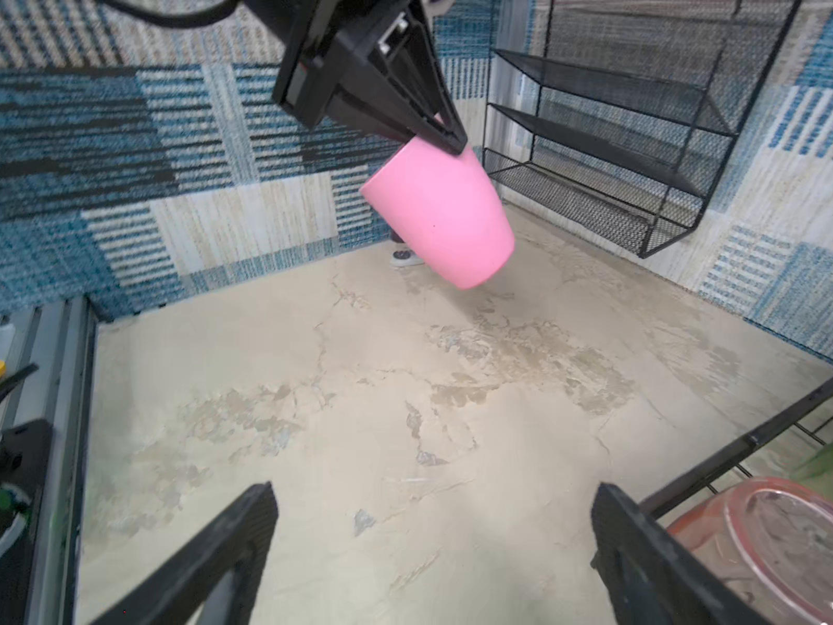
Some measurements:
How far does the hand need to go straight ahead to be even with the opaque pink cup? 0.158 meters
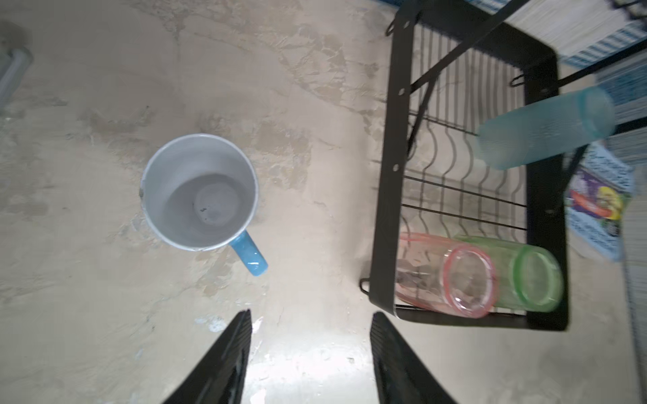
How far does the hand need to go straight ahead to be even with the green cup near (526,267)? 0.117 meters
